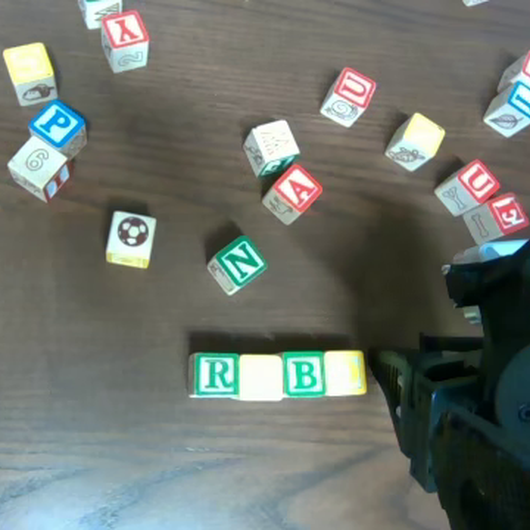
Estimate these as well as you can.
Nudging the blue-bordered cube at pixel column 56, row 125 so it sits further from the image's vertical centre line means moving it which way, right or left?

left

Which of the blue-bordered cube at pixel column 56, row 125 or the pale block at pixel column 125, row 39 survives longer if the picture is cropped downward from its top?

the blue-bordered cube

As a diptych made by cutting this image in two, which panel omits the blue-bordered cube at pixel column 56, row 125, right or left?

right

